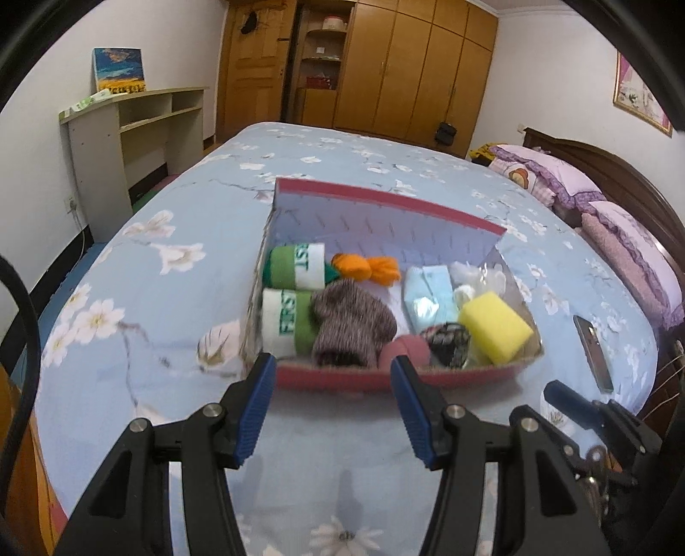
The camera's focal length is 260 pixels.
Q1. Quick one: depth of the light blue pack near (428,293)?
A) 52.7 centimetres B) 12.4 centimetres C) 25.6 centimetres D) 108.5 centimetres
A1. C)

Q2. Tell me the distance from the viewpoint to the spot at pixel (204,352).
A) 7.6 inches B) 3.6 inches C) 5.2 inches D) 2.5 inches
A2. A)

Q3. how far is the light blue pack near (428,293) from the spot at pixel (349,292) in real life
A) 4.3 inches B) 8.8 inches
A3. A)

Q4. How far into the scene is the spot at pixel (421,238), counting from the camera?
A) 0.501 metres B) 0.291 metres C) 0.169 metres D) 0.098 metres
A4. B)

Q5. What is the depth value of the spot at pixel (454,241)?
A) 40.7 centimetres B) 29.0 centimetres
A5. B)

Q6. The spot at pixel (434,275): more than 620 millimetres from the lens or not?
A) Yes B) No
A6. B)

